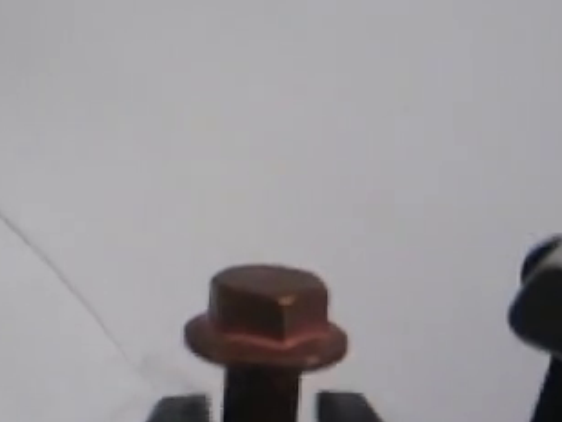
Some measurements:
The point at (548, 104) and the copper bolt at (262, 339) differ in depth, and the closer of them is the copper bolt at (262, 339).
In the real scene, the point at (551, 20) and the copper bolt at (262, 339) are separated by 553 mm, point to point.
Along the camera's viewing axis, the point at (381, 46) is 643 mm out.
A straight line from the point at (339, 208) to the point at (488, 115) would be 126 mm long.
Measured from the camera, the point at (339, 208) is 672 mm away.
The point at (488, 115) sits 636 mm from the camera.
